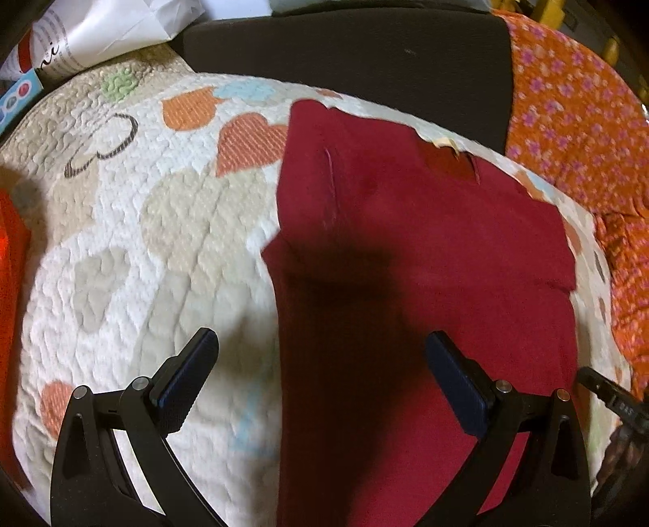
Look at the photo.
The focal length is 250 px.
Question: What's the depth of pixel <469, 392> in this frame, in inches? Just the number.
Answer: 2.6

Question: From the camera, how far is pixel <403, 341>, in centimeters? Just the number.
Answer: 15.2

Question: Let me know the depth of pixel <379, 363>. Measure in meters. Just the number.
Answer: 0.144

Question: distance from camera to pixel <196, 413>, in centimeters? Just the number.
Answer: 12.1

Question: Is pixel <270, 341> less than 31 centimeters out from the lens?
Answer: yes

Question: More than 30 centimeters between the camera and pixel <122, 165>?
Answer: no

